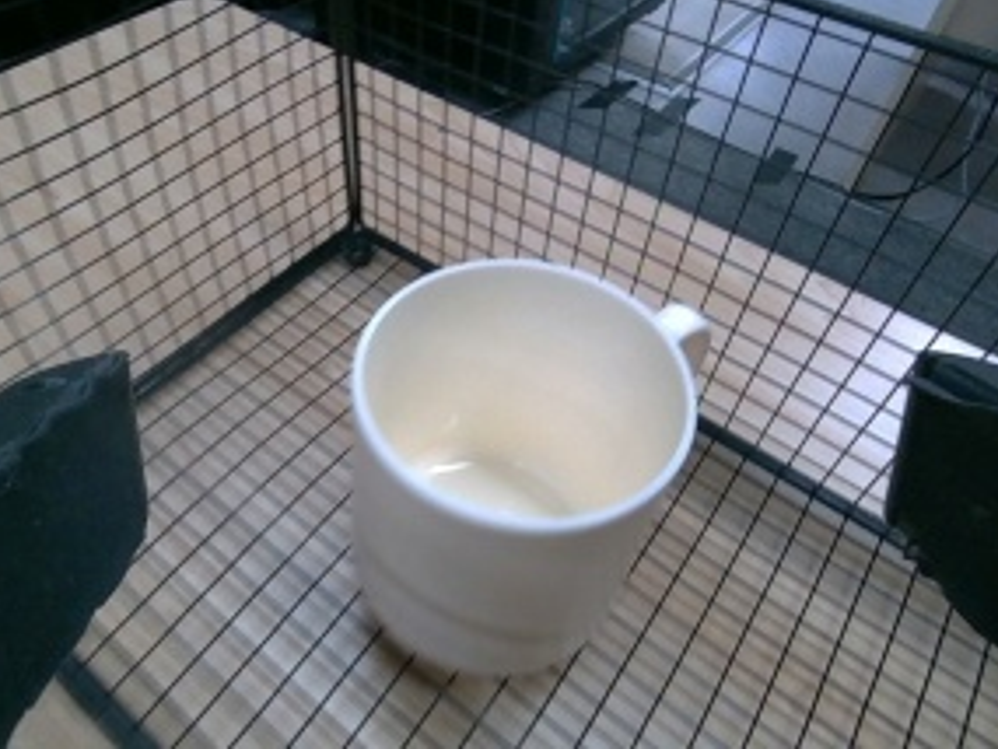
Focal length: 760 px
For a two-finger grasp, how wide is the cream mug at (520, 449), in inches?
I'd put it at 2.6 in.
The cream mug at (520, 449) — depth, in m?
Approximately 0.259 m.
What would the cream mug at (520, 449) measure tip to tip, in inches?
About 4.4 in.
